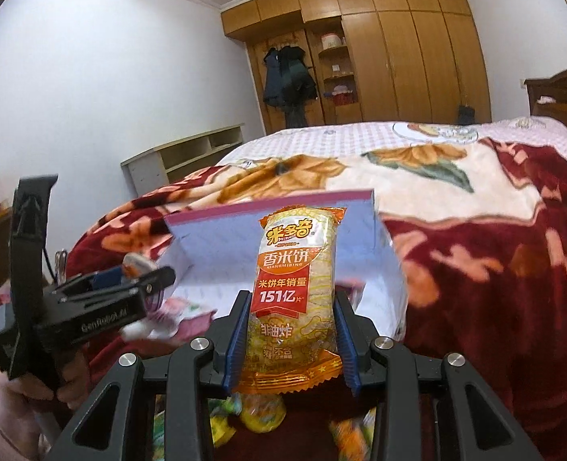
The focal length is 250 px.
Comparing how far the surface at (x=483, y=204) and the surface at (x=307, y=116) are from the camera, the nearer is the surface at (x=483, y=204).
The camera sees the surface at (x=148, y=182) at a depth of 4.7ft.
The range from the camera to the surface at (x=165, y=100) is 5.6ft.
